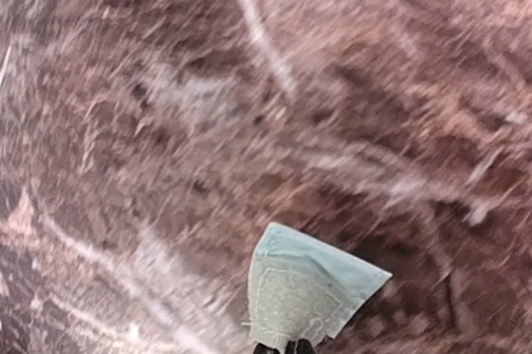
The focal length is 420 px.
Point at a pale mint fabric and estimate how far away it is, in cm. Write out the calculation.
Location: (308, 285)
Opposite edges: (249, 274), (349, 318)
Span in the image = √((349 - 249)² + (318 - 274)²) = 109 px
True span ≈ 2.8 cm
Depth = focal length · true span / span in the image = 420 · 2.8 / 109 = 10.8 cm
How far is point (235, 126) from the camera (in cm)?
10.7
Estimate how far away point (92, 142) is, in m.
0.115
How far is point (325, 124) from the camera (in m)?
0.102
